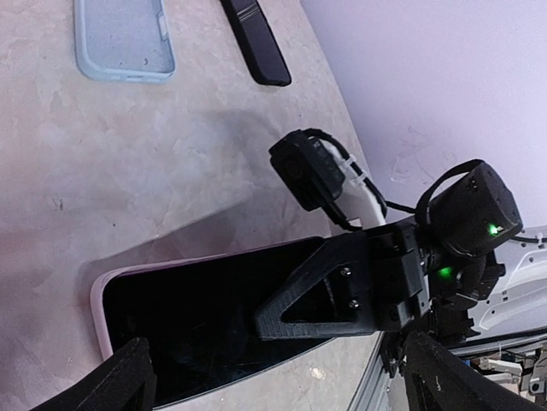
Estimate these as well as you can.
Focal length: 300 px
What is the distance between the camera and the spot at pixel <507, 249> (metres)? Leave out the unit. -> 0.25
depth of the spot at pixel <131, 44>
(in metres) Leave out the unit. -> 0.17
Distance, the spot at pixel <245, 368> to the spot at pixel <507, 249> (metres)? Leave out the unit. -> 0.28
